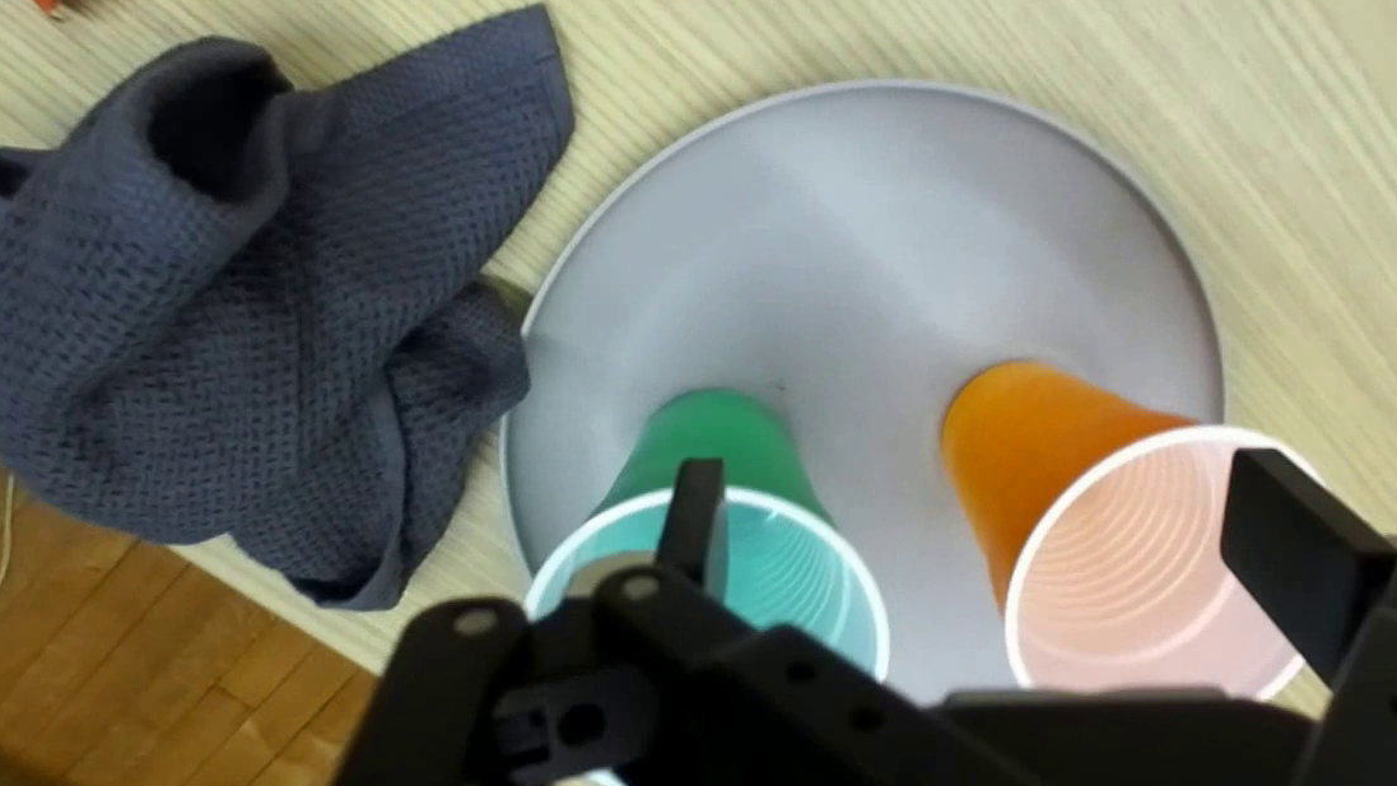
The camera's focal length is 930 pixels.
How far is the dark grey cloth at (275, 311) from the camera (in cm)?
30.1
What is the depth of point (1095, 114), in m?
0.316
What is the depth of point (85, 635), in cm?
131.1
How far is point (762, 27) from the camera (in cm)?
29.7
